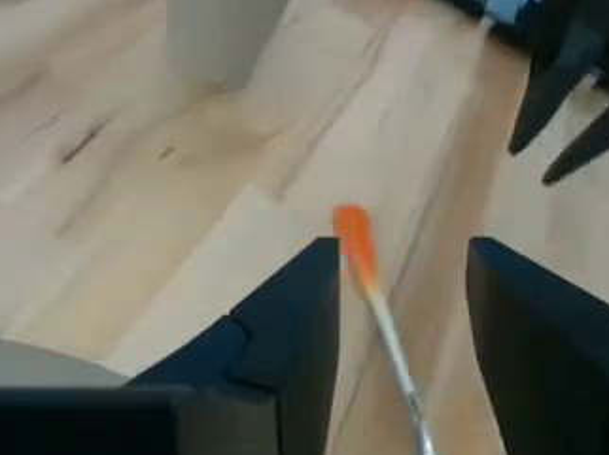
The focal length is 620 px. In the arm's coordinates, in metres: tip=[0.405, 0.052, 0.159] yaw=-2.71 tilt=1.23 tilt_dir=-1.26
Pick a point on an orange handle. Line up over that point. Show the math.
Orange handle: pixel (354, 229)
Spot straight below the gripper: below the picture
Offset right in the picture ~ 0.044 m
Offset up in the picture ~ 0.165 m
Picture right, in the arm's axes = (cos(yaw), sin(yaw)) = (cos(-2.71), sin(-2.71)) = (-0.908, -0.418)
Picture up, in the arm's axes = (-sin(yaw), cos(yaw)) = (0.418, -0.908)
Move = offset right * picture right + offset up * picture up = 0.044 * (-0.908, -0.418) + 0.165 * (0.418, -0.908) = (0.029, -0.168) m
Target = tip + move = (0.405, 0.052) + (0.029, -0.168) = (0.434, -0.116) m
Length of the move = sqrt(0.029**2 + (-0.168)**2) = 0.170 m
Lined up before the move (within 0.02 m)? 0.170 >= 0.02, so no
